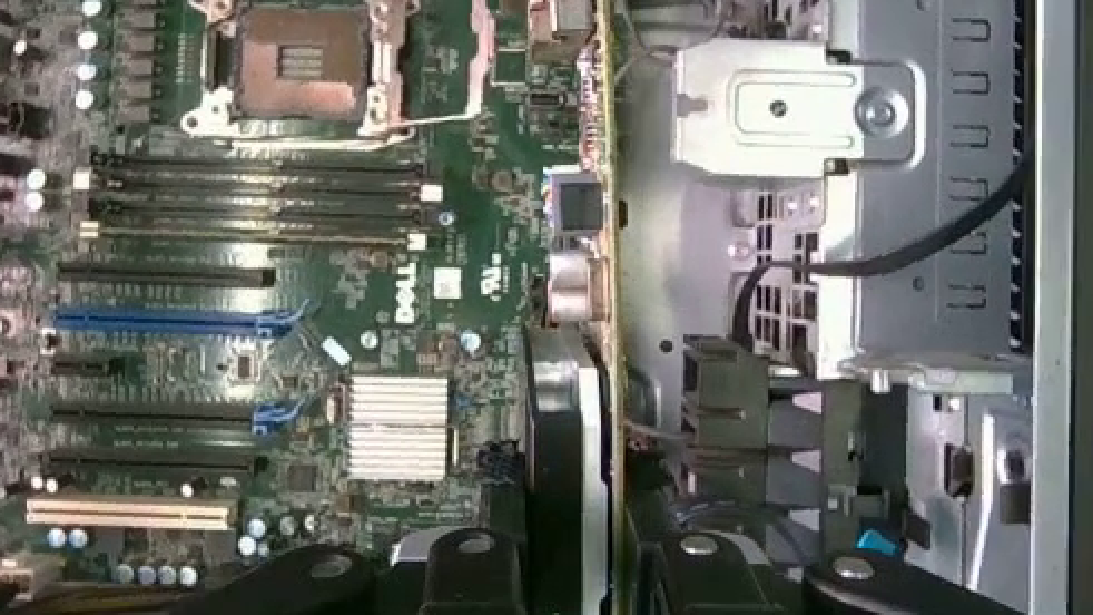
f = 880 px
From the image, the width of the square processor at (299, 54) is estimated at 5.7 cm.
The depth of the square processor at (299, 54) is 38.8 cm.
